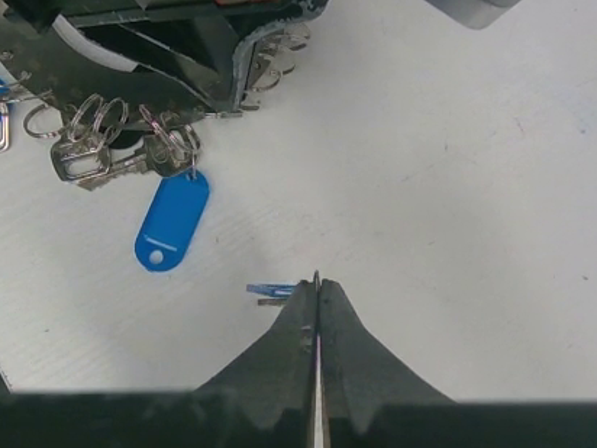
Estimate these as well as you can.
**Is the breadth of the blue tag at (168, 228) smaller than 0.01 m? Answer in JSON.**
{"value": false}

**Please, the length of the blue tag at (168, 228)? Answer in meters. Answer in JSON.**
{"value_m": 0.044}

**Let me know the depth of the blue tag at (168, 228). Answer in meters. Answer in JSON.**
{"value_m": 0.247}

